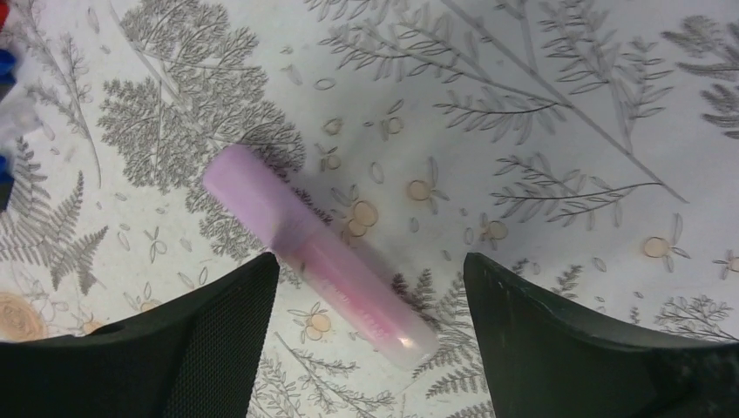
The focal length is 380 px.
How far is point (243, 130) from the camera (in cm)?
15.3
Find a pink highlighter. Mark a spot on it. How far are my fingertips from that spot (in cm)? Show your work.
Where the fingertips would meet: at (371, 259), depth ≈ 14.9 cm
Pink highlighter: at (242, 183), depth ≈ 14.2 cm
Forward = object depth - fingertip depth = 14.2 - 14.9 = -0.7 cm
Right of the fingertips ≈ -4.8 cm
Down from the fingertips ≈ -3.0 cm
Total distance = √(forward² + right² + down²) = √((-0.7)² + (-4.8)² + (-3.0)²) = 5.7 cm
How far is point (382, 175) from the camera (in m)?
0.15
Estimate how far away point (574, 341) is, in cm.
6.7
